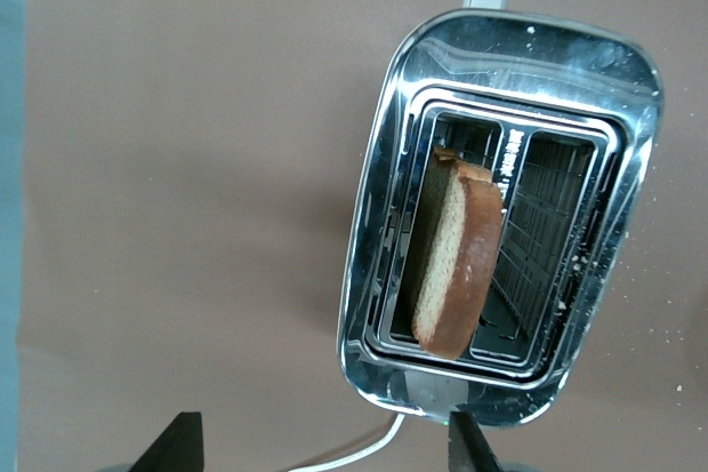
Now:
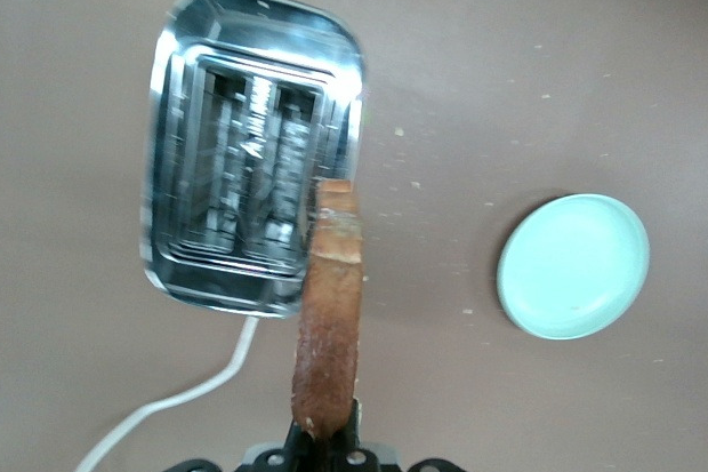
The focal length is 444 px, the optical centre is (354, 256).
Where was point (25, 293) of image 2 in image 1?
[169, 346]
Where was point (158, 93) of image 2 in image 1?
[375, 154]
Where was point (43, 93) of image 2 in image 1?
[197, 135]
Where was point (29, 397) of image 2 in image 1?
hidden
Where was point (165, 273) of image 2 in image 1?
[362, 376]
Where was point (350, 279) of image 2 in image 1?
moved
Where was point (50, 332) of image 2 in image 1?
[192, 386]
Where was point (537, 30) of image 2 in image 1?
out of view
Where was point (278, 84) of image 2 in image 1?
[534, 135]
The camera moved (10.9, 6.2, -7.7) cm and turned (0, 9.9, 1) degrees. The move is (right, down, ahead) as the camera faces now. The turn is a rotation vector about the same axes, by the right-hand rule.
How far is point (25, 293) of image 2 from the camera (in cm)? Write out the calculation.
Same point in image 1: (169, 346)
Lens distortion: small
Corrected for the turn = (169, 346) rotated by (0, -9.9, -1) degrees = (73, 359)
Parallax in y = 359 - 293 = 66 px
Pixels from centre = 359 - 256 = 103 px
Depth = (focal length · move down - pixels from centre · move ahead) / parallax = (444 · 6.2 - 103 · (-7.7)) / 66 = (2752.8 - (-793.1)) / 66 = 3545.9 / 66 = 53.7 cm
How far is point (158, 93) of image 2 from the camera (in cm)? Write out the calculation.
Same point in image 1: (375, 154)
Lens distortion: small
Corrected for the turn = (375, 154) rotated by (0, -9.9, -1) degrees = (296, 154)
Parallax in x = 296 - 158 = 138 px
Pixels from centre = 296 - 354 = -58 px
Depth = (focal length · move right - pixels from centre · move ahead) / parallax = (444 · 10.9 - (-58) · (-7.7)) / 138 = (4839.6 - 446.6) / 138 = 4393 / 138 = 31.8 cm
